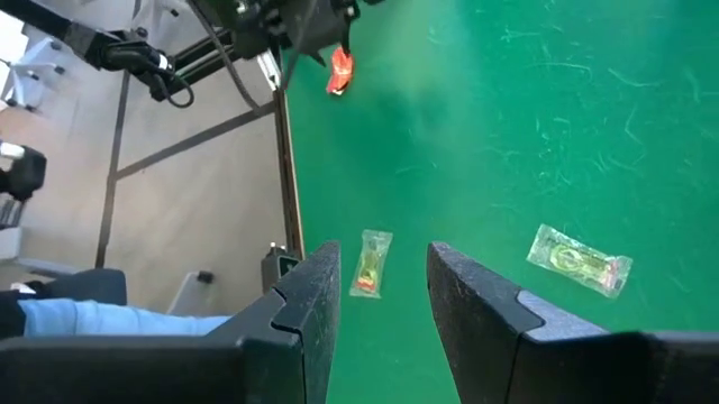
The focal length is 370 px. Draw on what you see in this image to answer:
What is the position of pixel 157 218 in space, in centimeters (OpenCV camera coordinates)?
(-108.3, 9.7, 196.2)

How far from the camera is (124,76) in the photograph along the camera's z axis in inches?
104.71

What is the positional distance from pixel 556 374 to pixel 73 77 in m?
3.949

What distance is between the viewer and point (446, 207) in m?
0.408

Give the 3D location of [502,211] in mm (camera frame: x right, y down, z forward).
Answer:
(150, 12, 382)

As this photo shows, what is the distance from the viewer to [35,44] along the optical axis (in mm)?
3386

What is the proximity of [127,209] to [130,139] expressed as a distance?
0.526 m

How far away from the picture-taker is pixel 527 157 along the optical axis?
39.0 centimetres

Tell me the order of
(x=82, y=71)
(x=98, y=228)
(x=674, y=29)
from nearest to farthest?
(x=674, y=29)
(x=98, y=228)
(x=82, y=71)

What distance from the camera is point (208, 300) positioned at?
63.58 inches

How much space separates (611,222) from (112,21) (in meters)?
3.564

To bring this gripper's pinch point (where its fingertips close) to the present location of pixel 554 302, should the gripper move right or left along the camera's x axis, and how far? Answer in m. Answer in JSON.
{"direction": "right", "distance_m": 0.170}

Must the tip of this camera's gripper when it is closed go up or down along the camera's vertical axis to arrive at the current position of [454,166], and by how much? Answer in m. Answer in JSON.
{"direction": "up", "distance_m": 0.057}

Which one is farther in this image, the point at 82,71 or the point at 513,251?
the point at 82,71

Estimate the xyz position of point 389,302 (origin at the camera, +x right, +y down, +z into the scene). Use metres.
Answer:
(0.033, 0.111, 0.398)

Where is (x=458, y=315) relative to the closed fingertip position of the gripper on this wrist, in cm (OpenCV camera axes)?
(1.2, 0.8, -2.7)

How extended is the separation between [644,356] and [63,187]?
3249 mm

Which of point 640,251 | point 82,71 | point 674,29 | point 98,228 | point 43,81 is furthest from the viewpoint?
point 43,81

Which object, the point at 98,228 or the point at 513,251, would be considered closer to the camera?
the point at 513,251

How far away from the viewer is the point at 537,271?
13.79 inches

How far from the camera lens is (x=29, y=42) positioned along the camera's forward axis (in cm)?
338.9

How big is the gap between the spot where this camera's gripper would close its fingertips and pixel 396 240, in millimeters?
312

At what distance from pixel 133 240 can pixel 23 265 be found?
3.239 feet

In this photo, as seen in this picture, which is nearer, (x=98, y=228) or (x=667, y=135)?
(x=667, y=135)

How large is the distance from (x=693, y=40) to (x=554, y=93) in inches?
5.14

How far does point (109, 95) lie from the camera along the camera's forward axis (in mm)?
2674

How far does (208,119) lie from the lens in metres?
2.064
